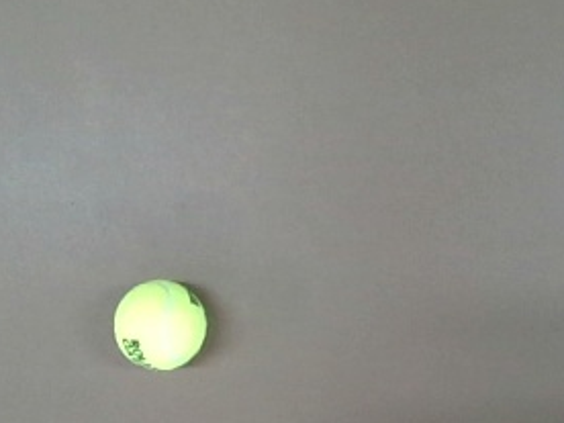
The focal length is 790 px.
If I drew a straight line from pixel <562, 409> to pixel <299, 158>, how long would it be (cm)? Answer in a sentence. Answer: Measured point to point, pixel <562, 409> and pixel <299, 158> are 28.6 centimetres apart.
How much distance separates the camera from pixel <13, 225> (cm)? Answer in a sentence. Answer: Along the camera's viewing axis, pixel <13, 225> is 62.8 centimetres out.
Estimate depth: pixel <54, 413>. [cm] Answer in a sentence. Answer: As far as I can tell, pixel <54, 413> is 62.4 centimetres from the camera.
